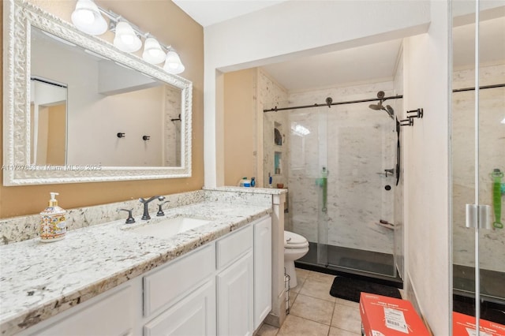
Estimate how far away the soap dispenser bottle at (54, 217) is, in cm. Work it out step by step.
Edge pixels: (53, 192), (53, 241)
Actual size ≈ 20.3 cm
Size in pixels = 241 − 192 = 49 px
Focal length ≈ 230 px
Depth = focal length × actual size / size in pixels = 230 × 20.3 / 49 = 95.3 cm
